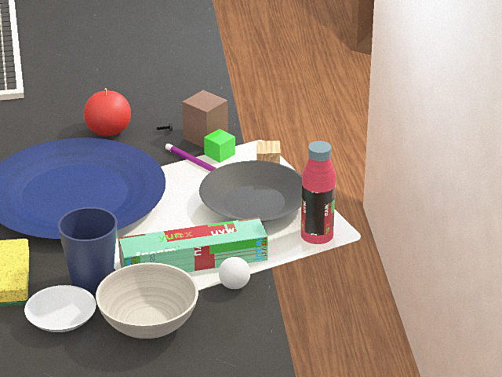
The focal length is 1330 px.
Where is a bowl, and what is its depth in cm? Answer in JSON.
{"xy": [60, 308], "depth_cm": 169.2}
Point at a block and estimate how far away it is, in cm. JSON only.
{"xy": [203, 116], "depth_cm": 199.1}
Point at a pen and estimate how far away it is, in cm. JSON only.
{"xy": [190, 157], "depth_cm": 198.4}
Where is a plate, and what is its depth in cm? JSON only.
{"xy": [77, 183], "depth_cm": 193.3}
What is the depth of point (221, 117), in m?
2.017
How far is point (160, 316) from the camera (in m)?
1.675
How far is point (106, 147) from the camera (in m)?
1.997
